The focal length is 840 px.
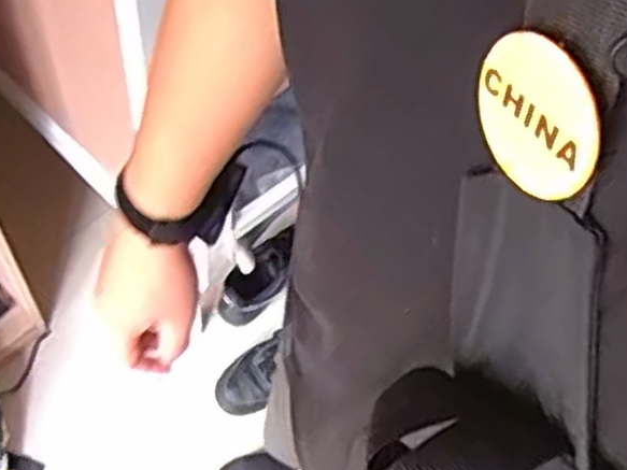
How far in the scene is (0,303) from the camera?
1505 mm

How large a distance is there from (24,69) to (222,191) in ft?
2.547

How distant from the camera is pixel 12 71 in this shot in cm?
125.8

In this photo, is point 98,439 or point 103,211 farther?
point 103,211

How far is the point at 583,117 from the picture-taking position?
0.203 m

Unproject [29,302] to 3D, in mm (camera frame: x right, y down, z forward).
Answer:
(-534, 128, 1558)

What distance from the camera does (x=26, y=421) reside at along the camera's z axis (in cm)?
147.6

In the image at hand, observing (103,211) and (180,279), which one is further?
(103,211)

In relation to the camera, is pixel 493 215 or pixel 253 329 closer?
pixel 493 215

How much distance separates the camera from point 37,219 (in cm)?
157.9

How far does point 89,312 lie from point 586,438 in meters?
1.467

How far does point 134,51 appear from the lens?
795mm

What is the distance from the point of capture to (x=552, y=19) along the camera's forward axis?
206mm

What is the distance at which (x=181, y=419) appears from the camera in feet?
5.191

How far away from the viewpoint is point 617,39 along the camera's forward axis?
0.632 ft

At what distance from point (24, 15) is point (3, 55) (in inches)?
4.70

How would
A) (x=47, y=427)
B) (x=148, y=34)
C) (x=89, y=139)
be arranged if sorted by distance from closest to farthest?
(x=148, y=34) < (x=89, y=139) < (x=47, y=427)

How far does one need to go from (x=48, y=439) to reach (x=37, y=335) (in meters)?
0.197

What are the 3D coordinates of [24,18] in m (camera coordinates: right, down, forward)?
(-0.406, -0.303, 1.140)

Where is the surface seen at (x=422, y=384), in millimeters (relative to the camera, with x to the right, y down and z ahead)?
(36, 49, 284)

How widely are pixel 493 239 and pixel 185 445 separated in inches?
54.75

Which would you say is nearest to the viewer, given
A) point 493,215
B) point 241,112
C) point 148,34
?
point 493,215

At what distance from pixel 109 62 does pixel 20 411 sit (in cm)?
72.1
